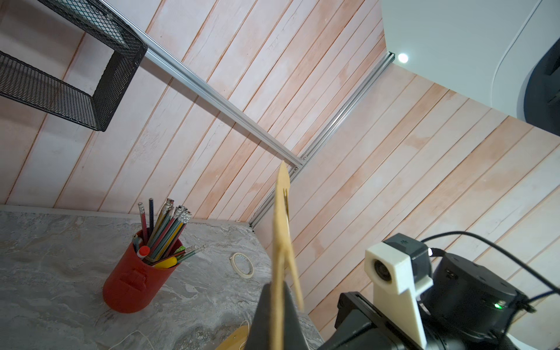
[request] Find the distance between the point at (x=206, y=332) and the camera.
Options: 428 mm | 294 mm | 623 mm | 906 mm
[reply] 428 mm
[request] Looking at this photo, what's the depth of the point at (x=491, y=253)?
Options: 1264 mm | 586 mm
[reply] 586 mm
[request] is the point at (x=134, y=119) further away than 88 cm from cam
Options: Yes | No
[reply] No
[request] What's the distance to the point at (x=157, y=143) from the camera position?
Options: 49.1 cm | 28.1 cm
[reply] 49.1 cm
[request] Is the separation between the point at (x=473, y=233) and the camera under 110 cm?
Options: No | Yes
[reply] Yes
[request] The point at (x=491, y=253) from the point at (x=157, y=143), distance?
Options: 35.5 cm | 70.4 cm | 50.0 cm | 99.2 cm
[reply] 99.2 cm
